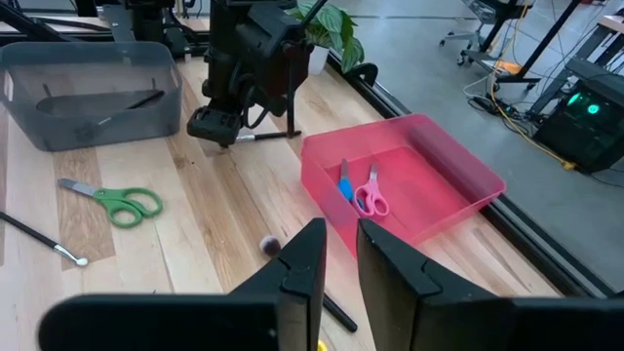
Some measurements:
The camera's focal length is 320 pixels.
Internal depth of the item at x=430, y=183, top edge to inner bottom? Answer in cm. 6.3 cm.
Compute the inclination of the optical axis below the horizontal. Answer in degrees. 44 deg.
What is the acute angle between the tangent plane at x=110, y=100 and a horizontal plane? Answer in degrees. 0 deg.
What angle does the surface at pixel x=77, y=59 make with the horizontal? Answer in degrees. 90 deg.
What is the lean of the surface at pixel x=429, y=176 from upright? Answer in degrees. 87 deg.
